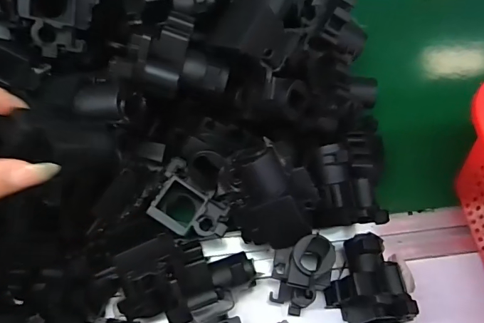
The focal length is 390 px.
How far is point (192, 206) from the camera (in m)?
0.290
